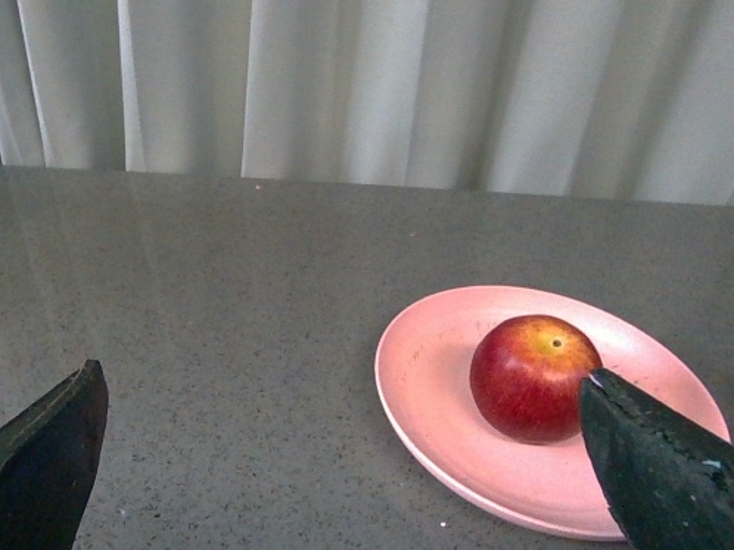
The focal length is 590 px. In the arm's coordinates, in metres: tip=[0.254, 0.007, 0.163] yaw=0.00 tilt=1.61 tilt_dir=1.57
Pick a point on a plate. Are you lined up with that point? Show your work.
Plate: pixel (495, 478)
Where the gripper would land, going straight down: below the image
Gap right in the image ≈ 0.128 m
Gap up in the image ≈ 0.178 m
Image right, in the arm's axes = (cos(yaw), sin(yaw)) = (cos(0.00), sin(0.00)) = (1.000, 0.000)
Image up, in the arm's axes = (-sin(yaw), cos(yaw)) = (0.000, 1.000)
Move = gap right × image right + gap up × image up = 0.128 × (1.000, 0.000) + 0.178 × (0.000, 1.000) = (0.128, 0.178) m
Target = tip + move = (0.254, 0.007) + (0.128, 0.178) = (0.382, 0.185) m
Length of the move = √(0.128² + 0.178²) = 0.219 m
Lined up (within 0.02 m)? 0.219 ≥ 0.02, so no
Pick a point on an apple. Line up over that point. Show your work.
Apple: pixel (531, 360)
Where the gripper would land, going straight down: below the image
Gap right in the image ≈ 0.144 m
Gap up in the image ≈ 0.205 m
Image right, in the arm's axes = (cos(yaw), sin(yaw)) = (cos(0.00), sin(0.00)) = (1.000, 0.000)
Image up, in the arm's axes = (-sin(yaw), cos(yaw)) = (0.000, 1.000)
Move = gap right × image right + gap up × image up = 0.144 × (1.000, 0.000) + 0.205 × (0.000, 1.000) = (0.144, 0.205) m
Target = tip + move = (0.254, 0.007) + (0.144, 0.205) = (0.398, 0.212) m
Length of the move = √(0.144² + 0.205²) = 0.251 m
Lined up already (within 0.02 m)? 0.251 ≥ 0.02, so no
